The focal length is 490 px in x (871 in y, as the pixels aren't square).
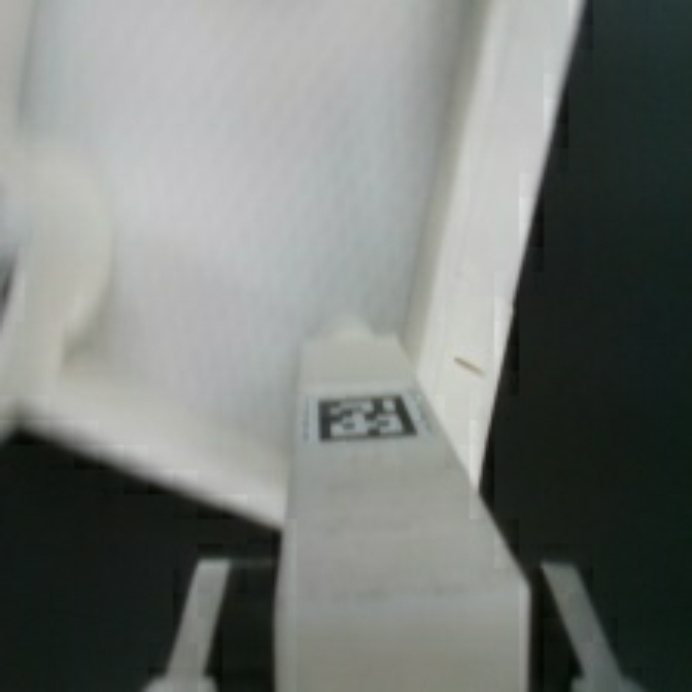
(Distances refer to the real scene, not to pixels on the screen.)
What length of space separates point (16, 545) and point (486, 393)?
0.172 metres

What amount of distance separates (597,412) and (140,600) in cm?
18.8

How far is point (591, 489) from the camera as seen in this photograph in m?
0.207

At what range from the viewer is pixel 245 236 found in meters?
0.178

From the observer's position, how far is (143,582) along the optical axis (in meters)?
0.186

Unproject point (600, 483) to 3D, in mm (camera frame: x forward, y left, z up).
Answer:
(207, -106, -34)

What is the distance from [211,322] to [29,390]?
65mm

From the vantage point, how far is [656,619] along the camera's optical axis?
0.215 meters

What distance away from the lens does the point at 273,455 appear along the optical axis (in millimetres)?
185

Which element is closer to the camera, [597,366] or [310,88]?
[310,88]

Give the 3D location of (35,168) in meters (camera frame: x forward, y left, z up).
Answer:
(0.168, 0.109, 0.033)

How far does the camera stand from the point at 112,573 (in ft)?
0.604

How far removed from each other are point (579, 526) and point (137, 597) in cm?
17.9

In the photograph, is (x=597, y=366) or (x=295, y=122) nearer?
(x=295, y=122)

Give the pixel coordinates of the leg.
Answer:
(378, 495)

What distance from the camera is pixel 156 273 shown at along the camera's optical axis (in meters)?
0.176

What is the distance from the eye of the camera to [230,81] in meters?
0.174

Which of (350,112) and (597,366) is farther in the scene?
(597,366)
